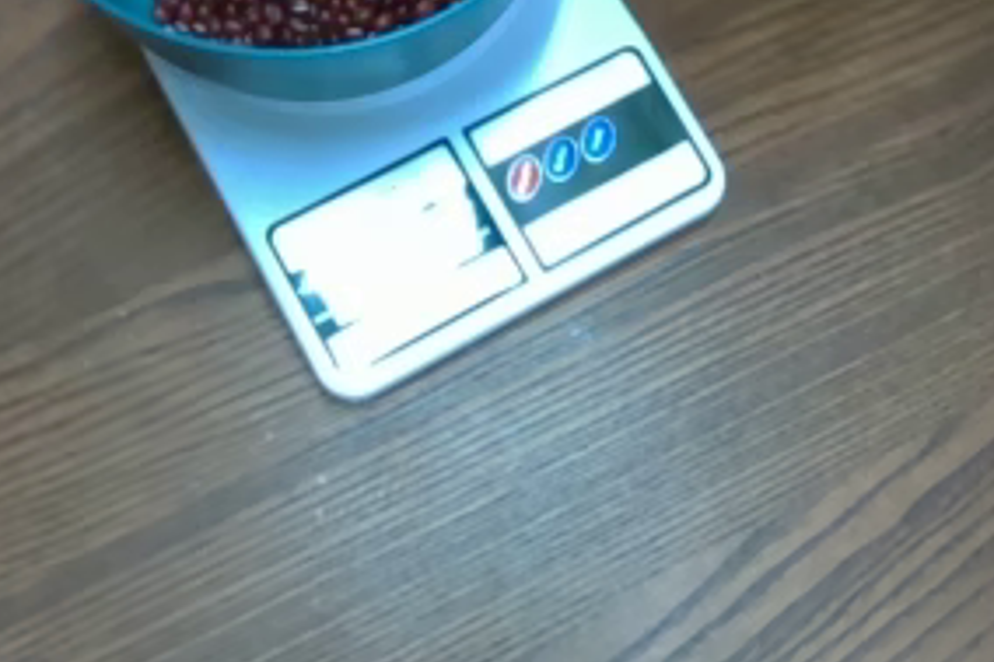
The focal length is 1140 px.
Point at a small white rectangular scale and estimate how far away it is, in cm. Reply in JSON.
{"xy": [435, 197], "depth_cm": 37.4}
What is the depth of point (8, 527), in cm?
35.5
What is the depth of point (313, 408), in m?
0.371
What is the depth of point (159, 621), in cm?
34.9
